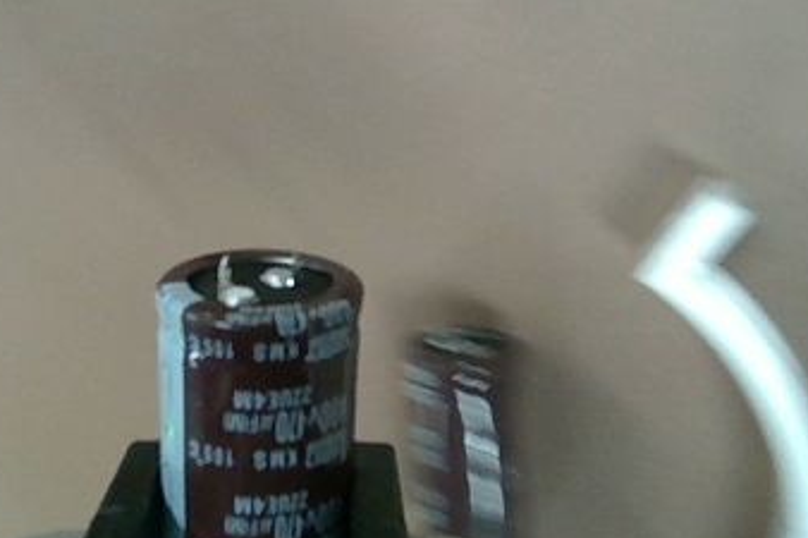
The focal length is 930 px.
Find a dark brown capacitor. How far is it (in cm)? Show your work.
Position in the image: (261, 419)
Endpoints: (161, 429), (354, 429)
Span in pixels = 354 - 161 = 193 px
Actual span ≈ 2.9 cm
Distance from the camera = focal length · actual span / span in pixels = 930 · 2.9 / 193 = 14.0 cm
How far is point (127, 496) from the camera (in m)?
0.143
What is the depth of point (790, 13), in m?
0.218
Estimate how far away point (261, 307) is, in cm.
13.1
